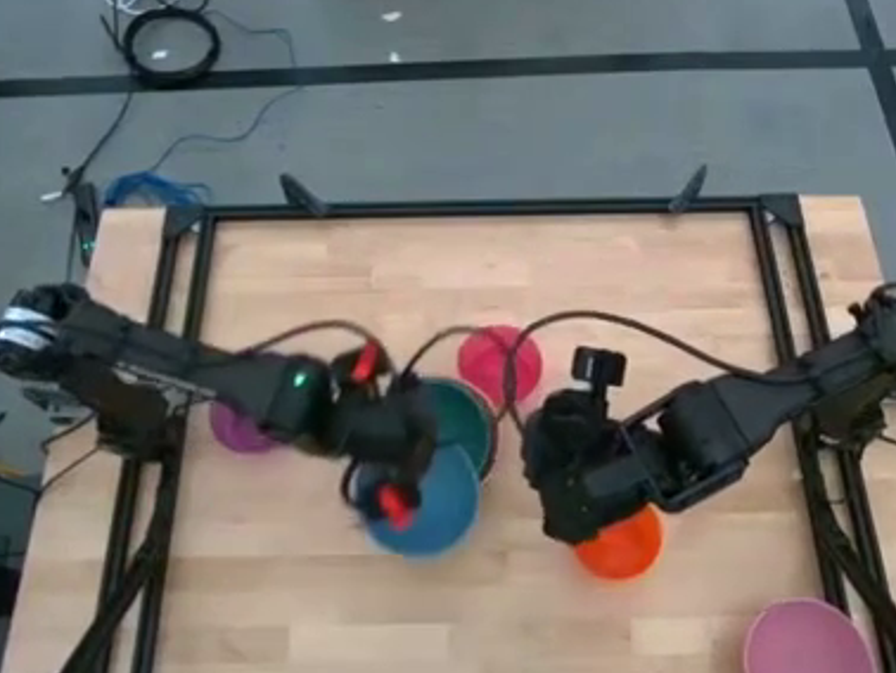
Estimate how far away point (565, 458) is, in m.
0.666
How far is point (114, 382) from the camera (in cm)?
83.1
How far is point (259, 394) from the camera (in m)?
0.650
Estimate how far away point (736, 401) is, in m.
0.575
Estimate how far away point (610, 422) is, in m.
0.686
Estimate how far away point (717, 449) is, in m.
0.556
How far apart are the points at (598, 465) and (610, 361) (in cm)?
14.4
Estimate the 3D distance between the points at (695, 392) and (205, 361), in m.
0.411
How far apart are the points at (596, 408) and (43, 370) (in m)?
0.497
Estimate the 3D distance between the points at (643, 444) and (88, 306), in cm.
47.7
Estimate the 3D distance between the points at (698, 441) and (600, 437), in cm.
11.8
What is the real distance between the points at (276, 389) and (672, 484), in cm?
33.8
